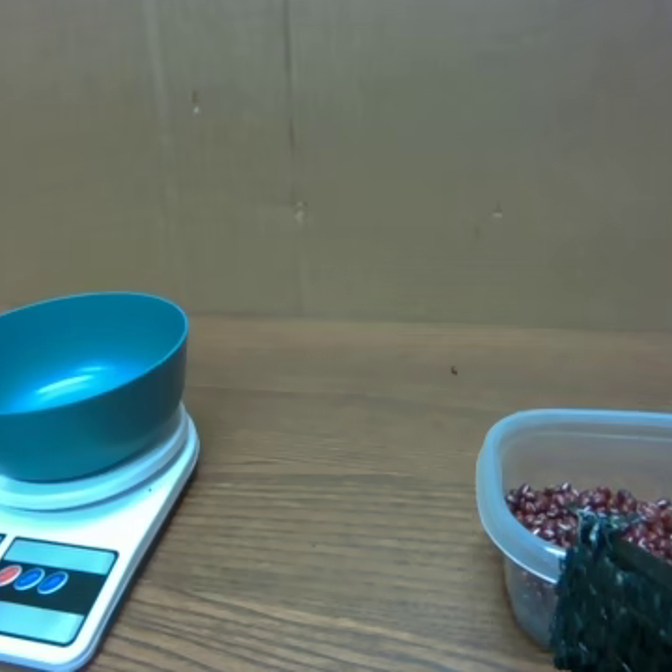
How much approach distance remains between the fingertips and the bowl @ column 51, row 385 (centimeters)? 32.4 centimetres
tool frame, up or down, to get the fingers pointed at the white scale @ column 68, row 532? down
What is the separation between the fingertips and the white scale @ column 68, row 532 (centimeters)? 28.6 centimetres
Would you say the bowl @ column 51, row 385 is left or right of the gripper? left
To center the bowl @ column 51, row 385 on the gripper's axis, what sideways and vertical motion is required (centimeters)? 16.9 centimetres to the left, 15.3 centimetres down
